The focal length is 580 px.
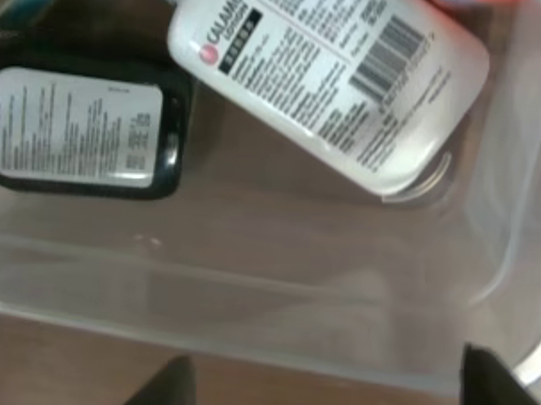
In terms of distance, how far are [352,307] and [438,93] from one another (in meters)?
0.106

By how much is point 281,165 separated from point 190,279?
66 mm

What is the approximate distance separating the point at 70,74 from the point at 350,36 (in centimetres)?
8.8

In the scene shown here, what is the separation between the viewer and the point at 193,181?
24.0cm

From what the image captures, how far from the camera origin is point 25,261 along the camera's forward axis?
26.5 cm

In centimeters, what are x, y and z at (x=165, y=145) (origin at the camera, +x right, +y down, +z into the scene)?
(-3.5, -1.9, 19.5)

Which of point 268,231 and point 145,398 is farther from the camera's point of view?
point 268,231

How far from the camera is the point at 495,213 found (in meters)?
0.224

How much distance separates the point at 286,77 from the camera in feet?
0.602

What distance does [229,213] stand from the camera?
0.794ft

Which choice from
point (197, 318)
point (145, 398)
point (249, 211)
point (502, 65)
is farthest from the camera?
point (197, 318)

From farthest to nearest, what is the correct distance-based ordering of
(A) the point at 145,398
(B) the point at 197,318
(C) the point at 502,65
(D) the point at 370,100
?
(B) the point at 197,318 → (C) the point at 502,65 → (D) the point at 370,100 → (A) the point at 145,398

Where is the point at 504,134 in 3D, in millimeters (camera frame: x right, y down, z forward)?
(89, -26, 214)

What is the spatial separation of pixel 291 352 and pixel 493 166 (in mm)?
117

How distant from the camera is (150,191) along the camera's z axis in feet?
0.663

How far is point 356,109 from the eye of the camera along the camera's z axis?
0.183m

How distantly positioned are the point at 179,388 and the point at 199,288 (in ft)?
0.558

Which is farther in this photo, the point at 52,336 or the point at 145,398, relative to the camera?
the point at 52,336

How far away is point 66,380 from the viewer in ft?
0.926

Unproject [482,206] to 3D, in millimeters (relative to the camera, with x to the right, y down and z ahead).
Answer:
(84, 1, 224)

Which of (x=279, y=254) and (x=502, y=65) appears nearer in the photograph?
(x=502, y=65)

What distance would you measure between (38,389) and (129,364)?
5.0 centimetres

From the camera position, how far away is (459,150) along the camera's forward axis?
21.8cm
